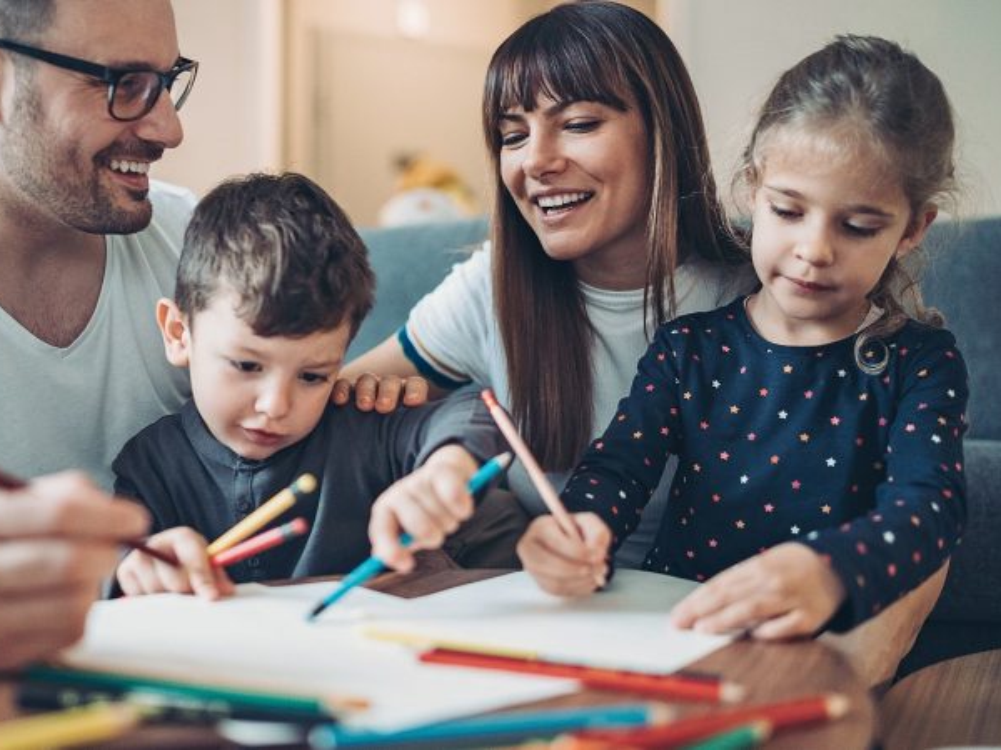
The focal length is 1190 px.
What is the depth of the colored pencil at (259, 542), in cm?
95.7
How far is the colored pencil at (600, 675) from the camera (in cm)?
72.6
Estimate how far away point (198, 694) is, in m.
0.66
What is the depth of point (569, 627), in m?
0.91
